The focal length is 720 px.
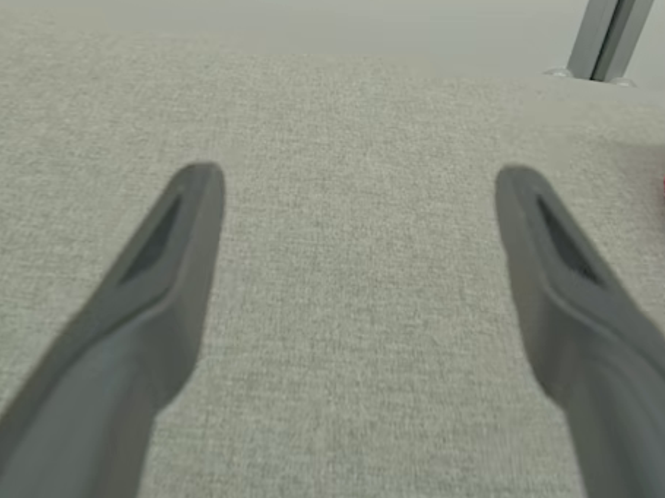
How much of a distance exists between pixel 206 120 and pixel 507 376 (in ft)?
0.591

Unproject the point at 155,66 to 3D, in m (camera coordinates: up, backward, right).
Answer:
(0.098, -0.380, -0.095)

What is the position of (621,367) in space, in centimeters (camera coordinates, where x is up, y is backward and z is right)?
(-1.2, -7.1, 2.8)

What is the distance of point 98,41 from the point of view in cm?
40.5

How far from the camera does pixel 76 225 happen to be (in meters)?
0.262

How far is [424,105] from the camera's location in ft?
1.198

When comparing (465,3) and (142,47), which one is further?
(465,3)

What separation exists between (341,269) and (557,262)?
17.7 centimetres

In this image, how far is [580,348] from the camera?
0.075 metres

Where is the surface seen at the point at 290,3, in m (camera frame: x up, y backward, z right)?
(0.248, -0.702, -0.044)

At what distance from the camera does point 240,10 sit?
71.0cm

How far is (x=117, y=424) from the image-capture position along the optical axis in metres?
0.074

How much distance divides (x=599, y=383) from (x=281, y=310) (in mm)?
174

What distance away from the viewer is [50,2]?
0.721m

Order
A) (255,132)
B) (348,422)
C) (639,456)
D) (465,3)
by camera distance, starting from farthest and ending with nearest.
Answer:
(465,3) → (255,132) → (348,422) → (639,456)

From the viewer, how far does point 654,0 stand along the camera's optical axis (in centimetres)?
67.5

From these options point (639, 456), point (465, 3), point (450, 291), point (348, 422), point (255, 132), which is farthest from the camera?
point (465, 3)

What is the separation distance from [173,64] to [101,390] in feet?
1.097

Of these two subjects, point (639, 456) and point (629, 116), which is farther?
point (629, 116)

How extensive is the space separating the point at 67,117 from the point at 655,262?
0.255m

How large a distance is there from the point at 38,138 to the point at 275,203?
10.7 cm

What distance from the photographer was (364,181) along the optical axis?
30.0 cm

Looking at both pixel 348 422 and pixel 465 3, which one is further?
pixel 465 3
